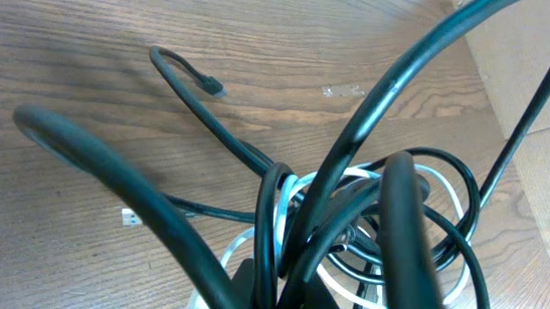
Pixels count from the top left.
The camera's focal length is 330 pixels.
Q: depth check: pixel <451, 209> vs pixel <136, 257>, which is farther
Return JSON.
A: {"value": "pixel <451, 209>"}
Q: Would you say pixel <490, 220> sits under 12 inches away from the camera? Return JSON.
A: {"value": false}
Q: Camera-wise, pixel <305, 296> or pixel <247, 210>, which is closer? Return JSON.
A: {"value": "pixel <305, 296>"}
